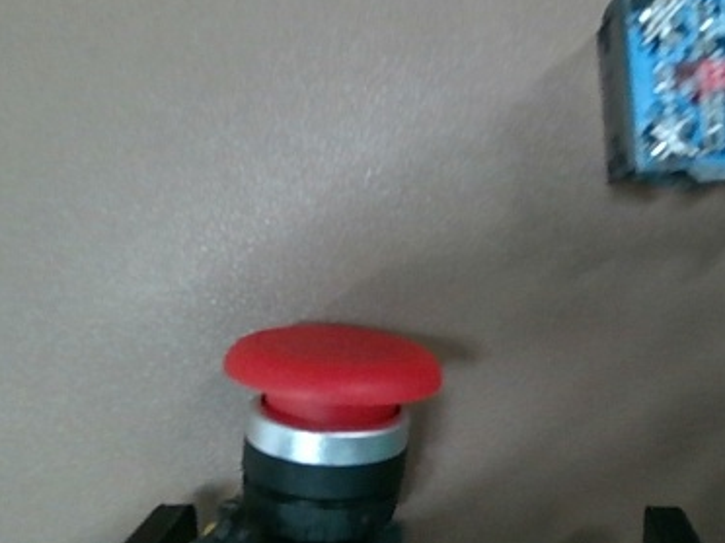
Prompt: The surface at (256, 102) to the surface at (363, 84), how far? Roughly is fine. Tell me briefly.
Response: roughly 2 cm

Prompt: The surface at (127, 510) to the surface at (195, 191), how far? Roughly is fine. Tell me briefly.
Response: roughly 7 cm

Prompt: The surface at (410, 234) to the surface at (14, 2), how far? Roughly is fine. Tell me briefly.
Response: roughly 9 cm

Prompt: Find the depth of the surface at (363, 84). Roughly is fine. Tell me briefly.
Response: Looks like 15 cm.

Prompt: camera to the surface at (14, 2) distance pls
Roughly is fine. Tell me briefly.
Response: Depth: 16 cm.

